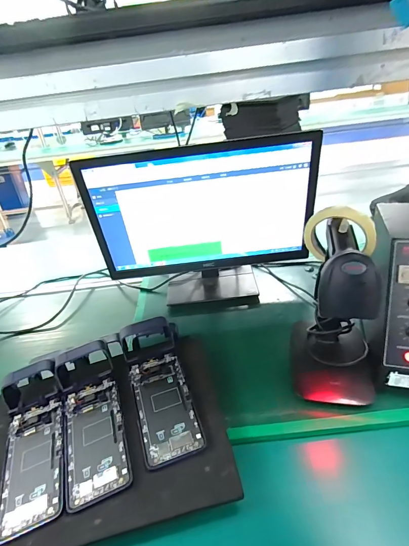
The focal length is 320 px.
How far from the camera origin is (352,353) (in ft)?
1.76

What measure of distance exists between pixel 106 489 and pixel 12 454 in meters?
0.15

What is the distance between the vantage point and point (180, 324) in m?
0.68

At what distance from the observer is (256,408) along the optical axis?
49.2 centimetres

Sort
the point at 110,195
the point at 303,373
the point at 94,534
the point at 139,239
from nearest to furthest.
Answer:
the point at 94,534 < the point at 303,373 < the point at 110,195 < the point at 139,239

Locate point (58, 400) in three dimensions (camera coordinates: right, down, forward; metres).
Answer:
(-0.219, 0.192, 0.489)

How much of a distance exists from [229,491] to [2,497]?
0.28 metres

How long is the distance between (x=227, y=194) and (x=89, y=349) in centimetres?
37.6

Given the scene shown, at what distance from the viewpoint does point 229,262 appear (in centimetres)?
72.0

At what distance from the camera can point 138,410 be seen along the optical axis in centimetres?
45.7

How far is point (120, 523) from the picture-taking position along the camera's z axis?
369 millimetres

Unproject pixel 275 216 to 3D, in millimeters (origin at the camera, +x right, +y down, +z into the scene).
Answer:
(144, -116, 659)

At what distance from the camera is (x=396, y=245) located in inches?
17.37

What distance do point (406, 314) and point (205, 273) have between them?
0.44 metres

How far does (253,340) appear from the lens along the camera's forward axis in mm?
594

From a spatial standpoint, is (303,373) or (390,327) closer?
(390,327)

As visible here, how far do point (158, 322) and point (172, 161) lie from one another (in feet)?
0.94

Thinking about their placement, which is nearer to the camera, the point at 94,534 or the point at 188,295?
the point at 94,534

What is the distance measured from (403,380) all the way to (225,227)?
405 millimetres

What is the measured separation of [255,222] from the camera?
0.67 meters

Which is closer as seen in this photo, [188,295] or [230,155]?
[230,155]

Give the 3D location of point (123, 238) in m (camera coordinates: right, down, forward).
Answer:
(-0.167, -0.071, 0.669)

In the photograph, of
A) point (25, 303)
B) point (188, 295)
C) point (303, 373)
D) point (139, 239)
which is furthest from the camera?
point (25, 303)
